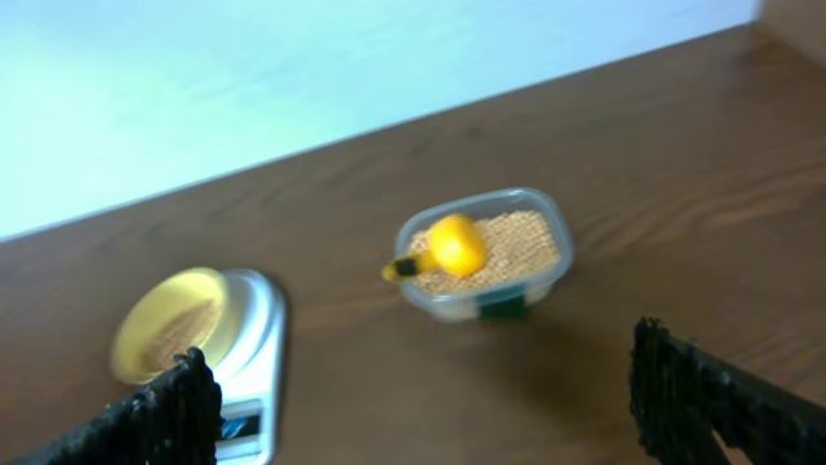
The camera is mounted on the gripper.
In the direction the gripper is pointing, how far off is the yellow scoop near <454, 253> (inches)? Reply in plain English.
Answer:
About 11.0 inches along the axis.
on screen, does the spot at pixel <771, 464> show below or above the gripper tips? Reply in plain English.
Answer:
In the picture, the spot at pixel <771, 464> is below the gripper tips.
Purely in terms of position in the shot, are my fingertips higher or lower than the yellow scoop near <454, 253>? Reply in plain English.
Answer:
The fingertips are lower in the shot.
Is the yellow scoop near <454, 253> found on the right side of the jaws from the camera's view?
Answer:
Yes.
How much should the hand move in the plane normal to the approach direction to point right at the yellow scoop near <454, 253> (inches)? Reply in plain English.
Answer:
The gripper should go 1.6 inches right and 4.4 inches down.
